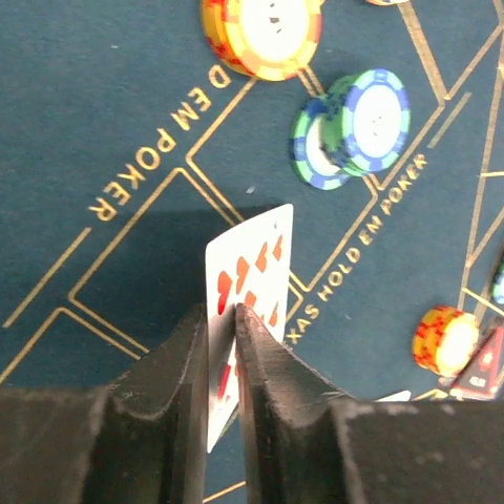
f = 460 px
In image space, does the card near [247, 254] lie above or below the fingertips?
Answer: above
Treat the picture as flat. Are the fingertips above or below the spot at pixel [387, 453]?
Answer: above
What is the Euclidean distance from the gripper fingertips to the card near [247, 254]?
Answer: 29 millimeters
